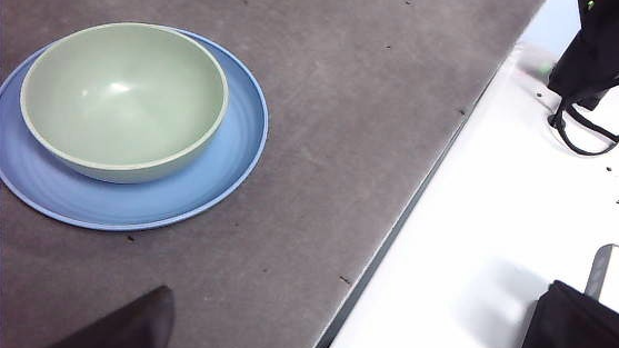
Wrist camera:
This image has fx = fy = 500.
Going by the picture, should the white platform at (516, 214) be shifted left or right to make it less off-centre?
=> Left
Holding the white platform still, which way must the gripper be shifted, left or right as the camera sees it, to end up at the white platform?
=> Right
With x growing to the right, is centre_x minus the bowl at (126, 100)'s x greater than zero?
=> Yes
